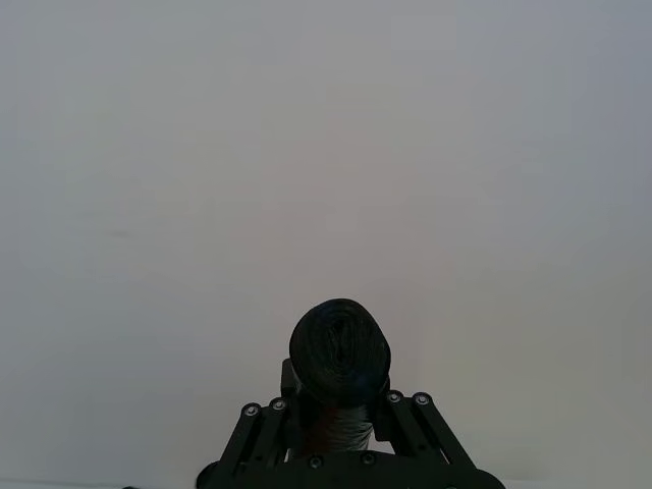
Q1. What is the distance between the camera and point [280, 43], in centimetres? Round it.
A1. 33 cm

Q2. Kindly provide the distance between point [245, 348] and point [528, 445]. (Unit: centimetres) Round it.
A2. 32 cm

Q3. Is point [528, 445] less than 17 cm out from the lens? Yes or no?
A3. no

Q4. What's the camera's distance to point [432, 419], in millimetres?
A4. 134 mm

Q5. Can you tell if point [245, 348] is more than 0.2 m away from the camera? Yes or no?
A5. yes

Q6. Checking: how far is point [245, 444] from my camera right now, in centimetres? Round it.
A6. 13 cm

